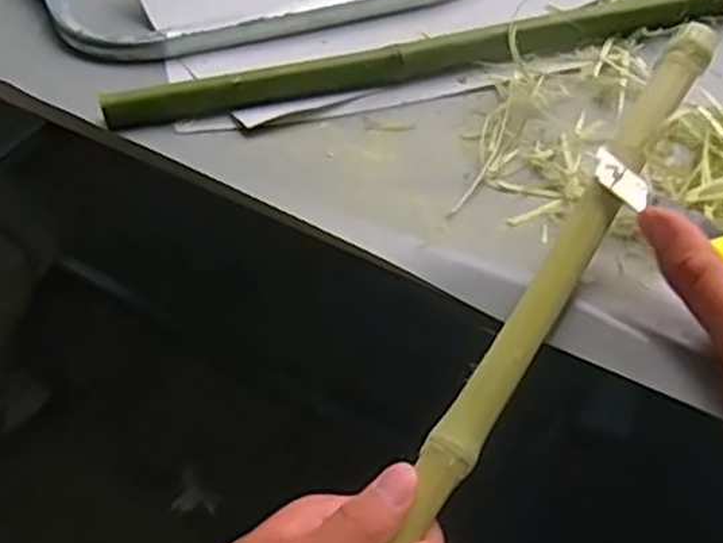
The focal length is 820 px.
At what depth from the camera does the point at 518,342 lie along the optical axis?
1.186ft

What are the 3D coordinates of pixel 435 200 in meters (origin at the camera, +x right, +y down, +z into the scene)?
(0.039, -0.038, 0.441)

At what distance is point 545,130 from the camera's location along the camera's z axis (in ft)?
1.56

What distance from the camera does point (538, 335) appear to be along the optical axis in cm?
36.2

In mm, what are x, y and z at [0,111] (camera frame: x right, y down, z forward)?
(-880, -390, 1941)

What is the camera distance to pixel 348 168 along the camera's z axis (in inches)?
18.25

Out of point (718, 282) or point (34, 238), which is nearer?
point (718, 282)

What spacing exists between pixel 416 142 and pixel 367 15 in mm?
139

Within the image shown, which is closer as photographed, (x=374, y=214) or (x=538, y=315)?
(x=538, y=315)

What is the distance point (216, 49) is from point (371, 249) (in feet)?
0.73

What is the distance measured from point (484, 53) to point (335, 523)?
31.1 centimetres

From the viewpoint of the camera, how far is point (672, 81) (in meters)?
0.40

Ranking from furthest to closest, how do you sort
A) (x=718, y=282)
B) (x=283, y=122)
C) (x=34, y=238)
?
(x=34, y=238) → (x=283, y=122) → (x=718, y=282)

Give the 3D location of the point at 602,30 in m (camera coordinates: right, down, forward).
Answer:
(0.152, -0.152, 0.528)

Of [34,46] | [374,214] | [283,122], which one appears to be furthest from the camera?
[34,46]

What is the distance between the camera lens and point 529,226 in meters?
0.42

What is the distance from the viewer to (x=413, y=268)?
15.95 inches

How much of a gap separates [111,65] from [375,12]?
0.19m

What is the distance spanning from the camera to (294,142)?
1.572 feet

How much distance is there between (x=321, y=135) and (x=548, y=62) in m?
0.15

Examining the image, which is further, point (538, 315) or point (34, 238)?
point (34, 238)

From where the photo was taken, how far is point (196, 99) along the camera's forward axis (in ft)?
1.58

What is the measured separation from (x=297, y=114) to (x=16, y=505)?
0.95 m
